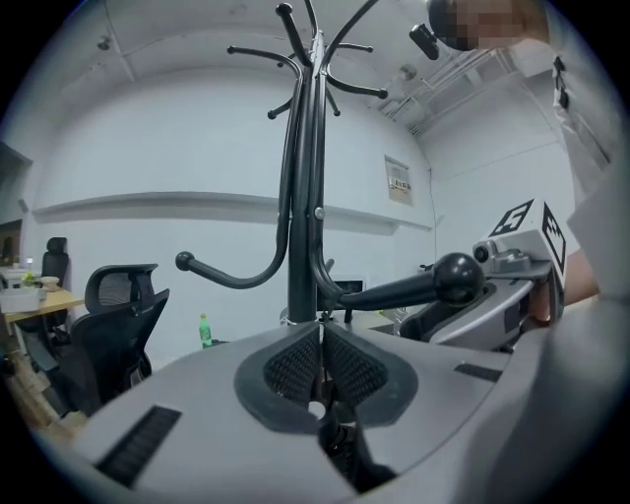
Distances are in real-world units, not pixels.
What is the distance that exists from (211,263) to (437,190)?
106.81 inches

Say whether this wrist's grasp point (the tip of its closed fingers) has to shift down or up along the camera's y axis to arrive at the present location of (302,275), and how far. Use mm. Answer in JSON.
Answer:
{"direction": "up", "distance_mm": 29}

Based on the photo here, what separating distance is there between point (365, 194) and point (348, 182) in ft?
0.639

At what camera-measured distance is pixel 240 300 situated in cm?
96.4

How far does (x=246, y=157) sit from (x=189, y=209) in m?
0.583

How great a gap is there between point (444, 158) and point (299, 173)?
2.562 meters

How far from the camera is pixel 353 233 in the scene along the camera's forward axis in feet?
4.444

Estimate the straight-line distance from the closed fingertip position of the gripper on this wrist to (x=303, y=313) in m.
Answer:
0.043

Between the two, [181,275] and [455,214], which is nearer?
[181,275]

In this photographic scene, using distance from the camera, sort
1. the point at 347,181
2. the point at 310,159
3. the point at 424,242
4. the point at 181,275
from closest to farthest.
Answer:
the point at 310,159, the point at 181,275, the point at 347,181, the point at 424,242

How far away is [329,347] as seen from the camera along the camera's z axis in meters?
0.094

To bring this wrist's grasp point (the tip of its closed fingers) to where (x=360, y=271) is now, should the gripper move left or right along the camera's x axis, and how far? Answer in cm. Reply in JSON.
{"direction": "right", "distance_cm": 38.9}

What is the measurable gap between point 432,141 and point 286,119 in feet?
7.022

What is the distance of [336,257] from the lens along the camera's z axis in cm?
127.7

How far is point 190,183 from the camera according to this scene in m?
0.792

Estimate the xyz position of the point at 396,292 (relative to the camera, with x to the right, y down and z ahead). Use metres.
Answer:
(0.045, 0.025, 0.079)

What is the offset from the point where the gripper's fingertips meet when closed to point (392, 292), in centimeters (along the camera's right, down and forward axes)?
(3.6, -2.8, -2.8)

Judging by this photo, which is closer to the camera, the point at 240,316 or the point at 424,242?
the point at 240,316

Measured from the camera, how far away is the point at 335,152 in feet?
3.916

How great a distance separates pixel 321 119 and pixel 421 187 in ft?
7.140

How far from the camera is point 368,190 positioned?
1.305 m

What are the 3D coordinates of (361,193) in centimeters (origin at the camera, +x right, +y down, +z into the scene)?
(39.2, -51.6, 127.0)

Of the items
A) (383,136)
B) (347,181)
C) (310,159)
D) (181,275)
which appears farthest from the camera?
(383,136)

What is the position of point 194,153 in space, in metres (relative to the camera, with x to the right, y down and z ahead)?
(-0.920, -0.723, 0.794)

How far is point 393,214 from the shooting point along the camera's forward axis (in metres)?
1.407

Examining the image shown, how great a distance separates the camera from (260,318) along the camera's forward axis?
100.2cm

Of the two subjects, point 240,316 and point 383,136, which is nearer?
point 240,316
